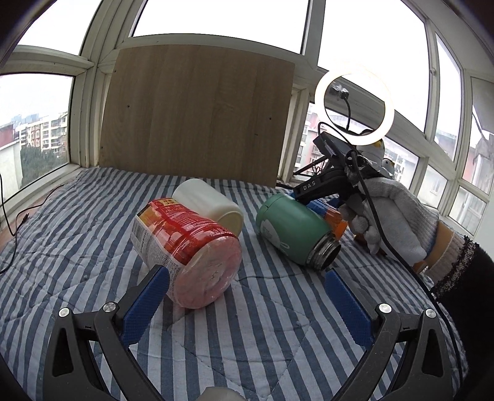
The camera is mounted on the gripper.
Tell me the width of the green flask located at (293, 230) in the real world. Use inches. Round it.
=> 3
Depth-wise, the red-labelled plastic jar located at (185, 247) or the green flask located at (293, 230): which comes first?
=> red-labelled plastic jar
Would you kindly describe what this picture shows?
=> Several containers lie on a striped cloth beside large windows, with a wooden board behind them, a gripper's jaws in front, and a gloved hand and a glowing ring light on the right.
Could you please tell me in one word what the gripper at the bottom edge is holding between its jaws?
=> Nothing
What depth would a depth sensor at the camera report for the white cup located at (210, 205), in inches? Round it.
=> 9
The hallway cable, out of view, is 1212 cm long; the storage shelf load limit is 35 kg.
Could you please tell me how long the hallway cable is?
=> The hallway cable is 1212 cm long.
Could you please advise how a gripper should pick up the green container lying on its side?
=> Gently grip around its body.
